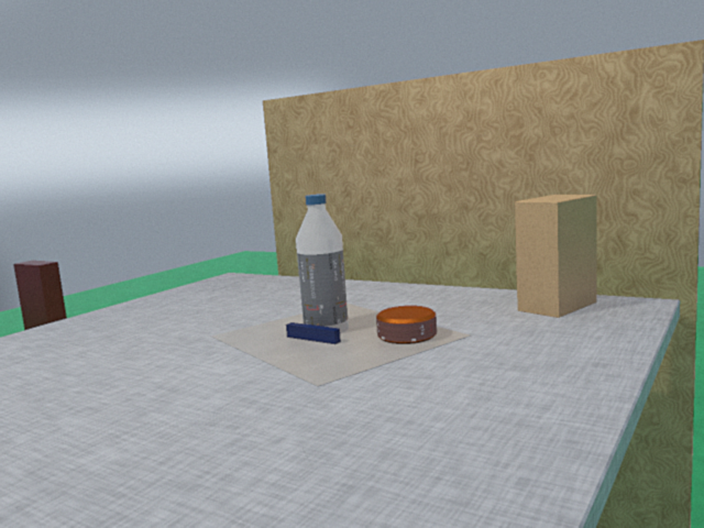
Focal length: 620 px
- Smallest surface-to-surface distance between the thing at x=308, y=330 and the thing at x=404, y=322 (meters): 0.052
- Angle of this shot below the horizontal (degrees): 10
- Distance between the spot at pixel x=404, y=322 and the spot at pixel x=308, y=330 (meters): 0.144
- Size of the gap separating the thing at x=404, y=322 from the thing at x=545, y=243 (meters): 0.163
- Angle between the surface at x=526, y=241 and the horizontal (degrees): 90
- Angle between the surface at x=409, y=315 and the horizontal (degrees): 1
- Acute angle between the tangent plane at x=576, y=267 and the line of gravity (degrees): 0
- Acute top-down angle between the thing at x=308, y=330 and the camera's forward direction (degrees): 54
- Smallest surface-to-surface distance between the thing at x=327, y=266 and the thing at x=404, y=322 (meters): 0.056
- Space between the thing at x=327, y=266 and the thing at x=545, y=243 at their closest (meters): 0.267
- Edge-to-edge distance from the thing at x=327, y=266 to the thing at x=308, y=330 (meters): 0.009
